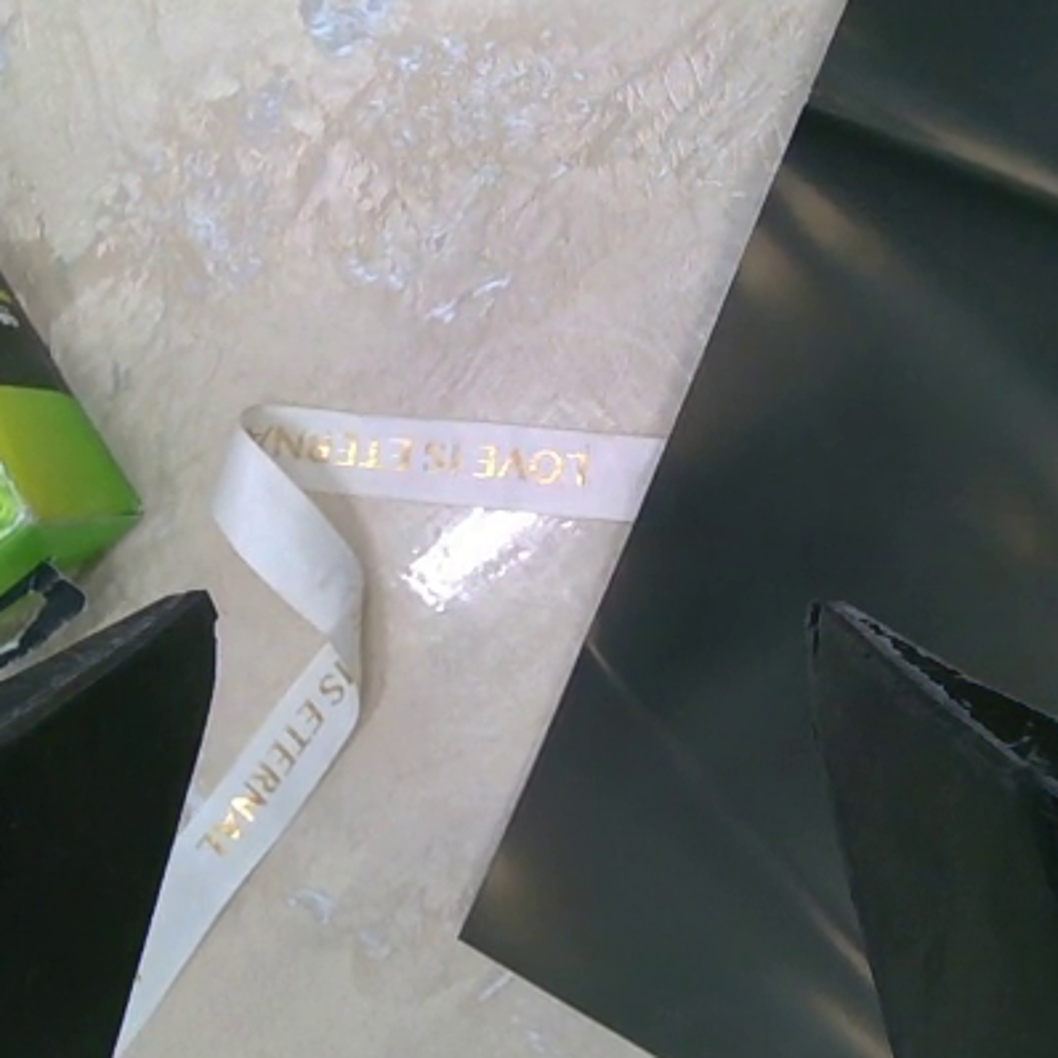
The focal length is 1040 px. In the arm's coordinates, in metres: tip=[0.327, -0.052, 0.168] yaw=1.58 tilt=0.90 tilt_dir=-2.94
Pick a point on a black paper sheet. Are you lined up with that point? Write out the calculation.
Black paper sheet: at (1046, 389)
Spot straight below the gripper: (650, 554)
Offset right in the picture: about 0.106 m
Offset up in the picture: about 0.046 m
Picture right, in the arm's axes = (cos(yaw), sin(yaw)) = (cos(1.58), sin(1.58)) = (-0.009, 1.000)
Picture up, in the arm's axes = (-sin(yaw), cos(yaw)) = (-1.000, -0.009)
Move = offset right * picture right + offset up * picture up = 0.106 * (-0.009, 1.000) + 0.046 * (-1.000, -0.009) = (-0.047, 0.106) m
Target = tip + move = (0.327, -0.052) + (-0.047, 0.106) = (0.280, 0.054) m
Distance to move = sqrt((-0.047)^2 + 0.106^2) = 0.116 m
Lined up (within 0.02 m)? 0.116 >= 0.02, so no
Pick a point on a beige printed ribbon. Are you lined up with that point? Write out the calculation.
Beige printed ribbon: at (291, 453)
Spot straight below the gripper: (650, 554)
Offset right in the picture: about -0.111 m
Offset up in the picture: about 0.029 m
Picture right, in the arm's axes = (cos(yaw), sin(yaw)) = (cos(1.58), sin(1.58)) = (-0.009, 1.000)
Picture up, in the arm's axes = (-sin(yaw), cos(yaw)) = (-1.000, -0.009)
Move = offset right * picture right + offset up * picture up = -0.111 * (-0.009, 1.000) + 0.029 * (-1.000, -0.009) = (-0.028, -0.111) m
Target = tip + move = (0.327, -0.052) + (-0.028, -0.111) = (0.299, -0.163) m
Distance to move = sqrt((-0.028)^2 + (-0.111)^2) = 0.114 m
Lined up (within 0.02 m)? 0.114 >= 0.02, so no
